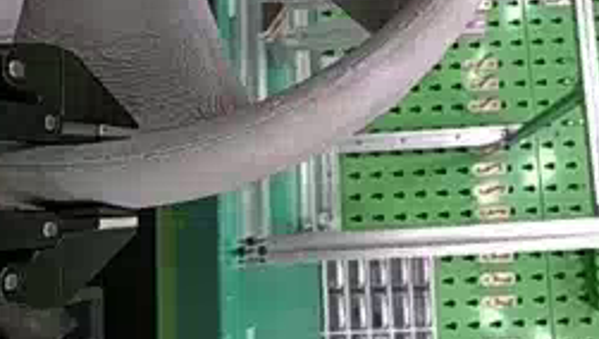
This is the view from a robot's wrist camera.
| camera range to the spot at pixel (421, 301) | 98.8 centimeters |
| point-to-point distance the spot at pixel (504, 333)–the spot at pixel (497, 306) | 5.9 centimeters |
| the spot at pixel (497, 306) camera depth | 111.0 centimeters |
